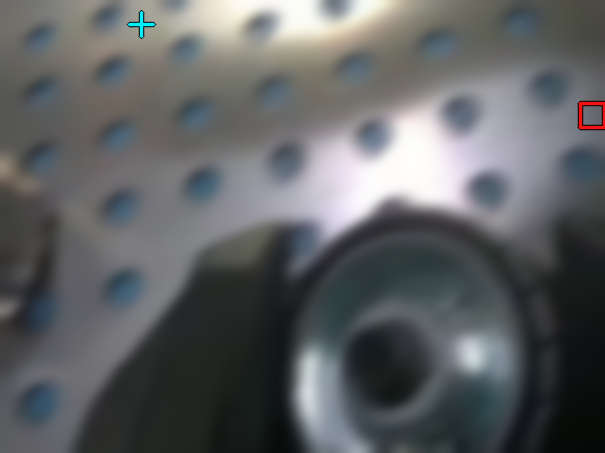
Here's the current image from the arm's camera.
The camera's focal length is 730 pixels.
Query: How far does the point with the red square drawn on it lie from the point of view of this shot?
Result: approximately 108 millimeters
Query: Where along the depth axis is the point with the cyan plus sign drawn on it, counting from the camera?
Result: approximately 137 millimeters
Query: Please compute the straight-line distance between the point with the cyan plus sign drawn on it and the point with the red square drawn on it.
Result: approximately 84 millimeters
